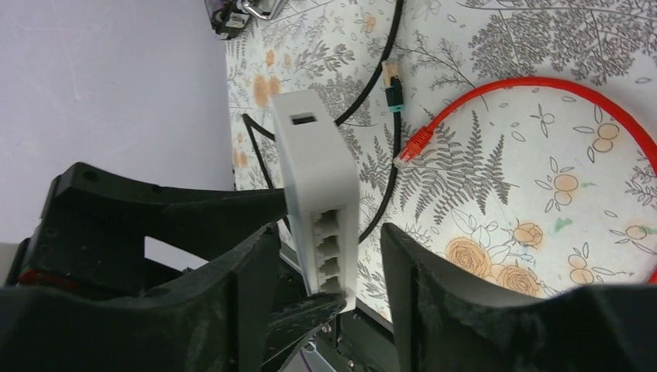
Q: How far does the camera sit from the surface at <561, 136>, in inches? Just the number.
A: 8.1
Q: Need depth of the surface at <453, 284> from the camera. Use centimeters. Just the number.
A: 7.4
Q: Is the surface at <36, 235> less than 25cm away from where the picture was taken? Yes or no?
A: yes
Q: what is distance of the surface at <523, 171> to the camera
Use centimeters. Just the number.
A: 22.6
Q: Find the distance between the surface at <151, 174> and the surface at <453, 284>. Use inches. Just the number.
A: 25.9
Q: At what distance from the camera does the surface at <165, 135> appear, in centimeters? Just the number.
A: 61.5
